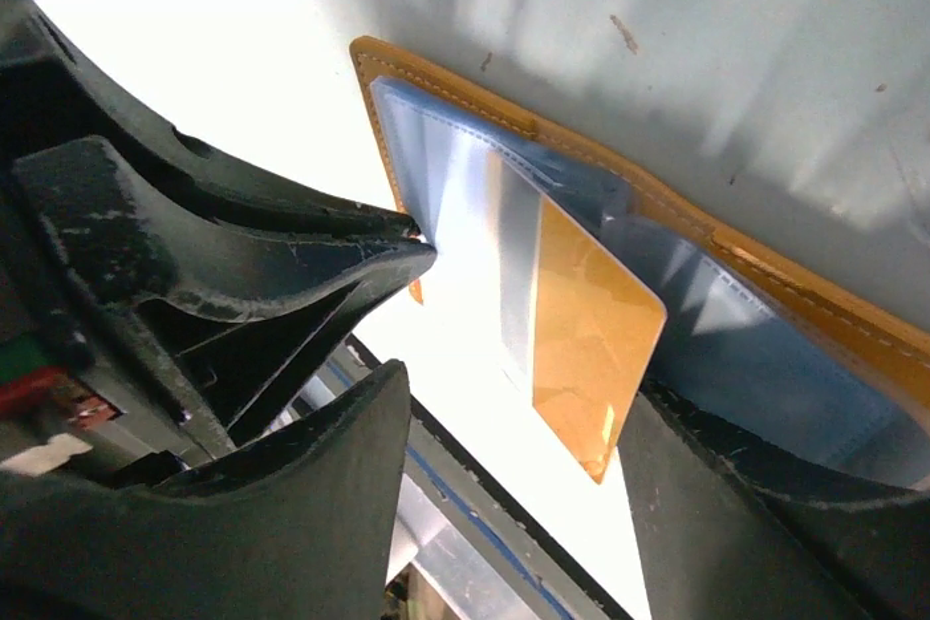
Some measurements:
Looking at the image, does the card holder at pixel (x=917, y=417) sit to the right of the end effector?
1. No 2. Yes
2. Yes
